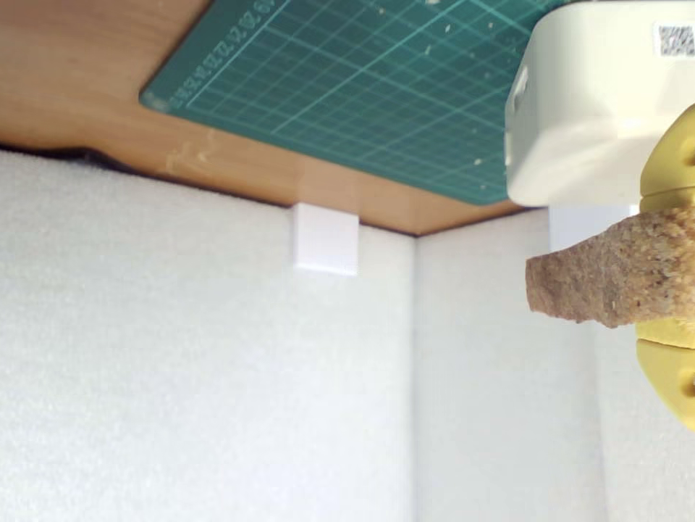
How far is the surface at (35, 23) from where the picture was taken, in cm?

26.8 cm

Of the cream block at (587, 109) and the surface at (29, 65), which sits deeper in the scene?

The surface at (29, 65)

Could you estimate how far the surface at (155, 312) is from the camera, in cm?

45.0 cm

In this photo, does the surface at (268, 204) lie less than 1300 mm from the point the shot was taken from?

Yes

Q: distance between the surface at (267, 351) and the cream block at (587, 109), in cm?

36.1 cm

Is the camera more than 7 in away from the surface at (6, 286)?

Yes

